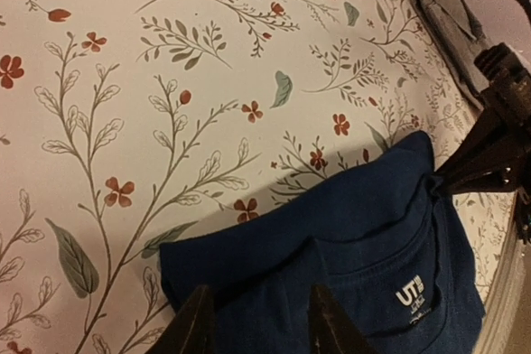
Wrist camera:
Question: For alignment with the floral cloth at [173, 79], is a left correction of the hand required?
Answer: Yep

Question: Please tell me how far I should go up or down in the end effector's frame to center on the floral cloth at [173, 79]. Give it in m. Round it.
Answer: Up: 0.05m

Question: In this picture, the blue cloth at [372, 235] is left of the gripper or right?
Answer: Right

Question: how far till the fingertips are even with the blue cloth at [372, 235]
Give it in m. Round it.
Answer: Around 0.06m

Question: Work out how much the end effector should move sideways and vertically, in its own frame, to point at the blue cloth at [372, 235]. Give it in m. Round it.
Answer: Right: 0.06m, down: 0.03m

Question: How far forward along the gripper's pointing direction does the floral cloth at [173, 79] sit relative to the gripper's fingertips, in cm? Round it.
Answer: Around 9cm

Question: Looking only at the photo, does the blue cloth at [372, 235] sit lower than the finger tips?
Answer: Nope

